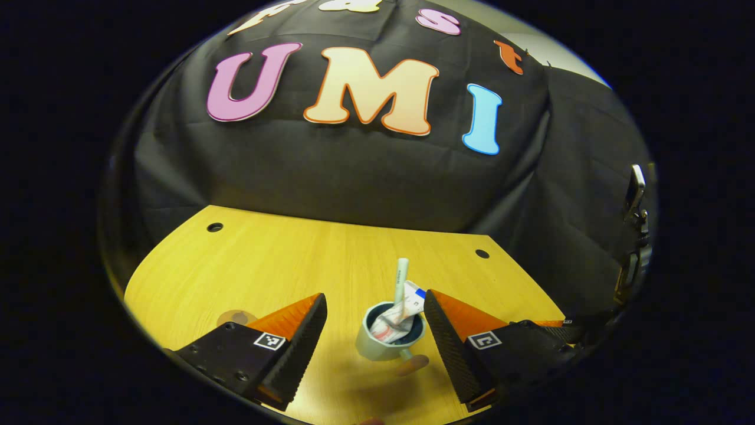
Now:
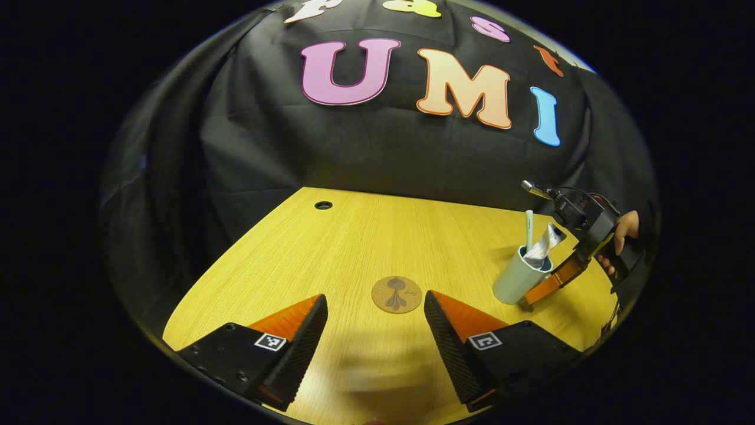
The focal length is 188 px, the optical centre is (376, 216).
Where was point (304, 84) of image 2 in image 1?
[208, 100]
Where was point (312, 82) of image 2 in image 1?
[214, 97]
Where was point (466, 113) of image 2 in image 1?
[366, 119]
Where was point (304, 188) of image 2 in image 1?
[209, 207]
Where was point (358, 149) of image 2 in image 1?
[248, 166]
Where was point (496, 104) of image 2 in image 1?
[411, 106]
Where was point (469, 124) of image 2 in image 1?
[373, 133]
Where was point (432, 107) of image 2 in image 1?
[322, 115]
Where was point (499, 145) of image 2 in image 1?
[413, 156]
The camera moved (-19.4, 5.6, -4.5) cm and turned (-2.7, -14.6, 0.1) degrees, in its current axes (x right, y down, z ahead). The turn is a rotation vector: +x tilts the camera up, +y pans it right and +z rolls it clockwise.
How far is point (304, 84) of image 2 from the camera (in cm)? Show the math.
Match in image 1: (208, 100)
Lens distortion: too large to triangulate
Depth ~ 42.2 cm
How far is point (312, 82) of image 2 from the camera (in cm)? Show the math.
Match in image 1: (214, 97)
Lens distortion: too large to triangulate
Depth ~ 41.8 cm
